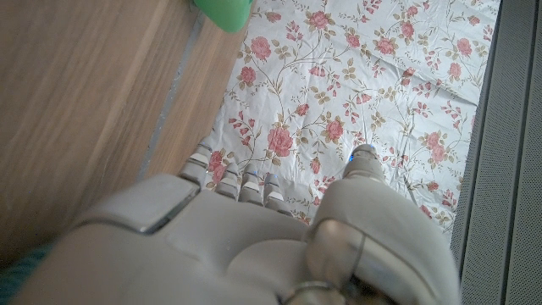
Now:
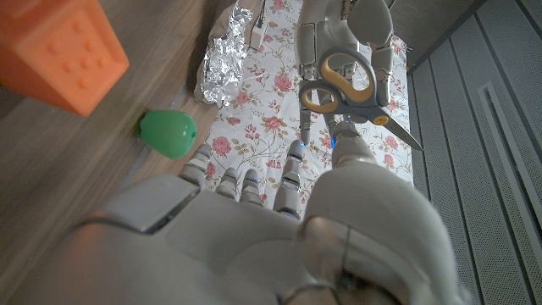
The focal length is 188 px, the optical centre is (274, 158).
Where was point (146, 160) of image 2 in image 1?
[197, 40]
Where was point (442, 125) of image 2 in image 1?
[533, 32]
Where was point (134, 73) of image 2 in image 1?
out of view
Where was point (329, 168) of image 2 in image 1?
[381, 77]
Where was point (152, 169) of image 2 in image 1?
[202, 54]
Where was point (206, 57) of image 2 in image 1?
out of view
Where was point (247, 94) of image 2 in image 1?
out of view
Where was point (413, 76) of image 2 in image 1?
out of view
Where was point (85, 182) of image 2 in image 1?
[153, 41]
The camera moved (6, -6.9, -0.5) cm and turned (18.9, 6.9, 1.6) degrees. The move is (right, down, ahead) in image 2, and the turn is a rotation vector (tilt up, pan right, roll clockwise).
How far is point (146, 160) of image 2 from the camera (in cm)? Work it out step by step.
Match in image 1: (197, 40)
Lens distortion: small, but non-square pixels can throw off triangulation
Depth by eye ≈ 32.5 cm
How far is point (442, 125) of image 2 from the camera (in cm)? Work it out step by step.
Match in image 1: (533, 32)
Lens distortion: small, but non-square pixels can throw off triangulation
Depth by eye ≈ 155.0 cm
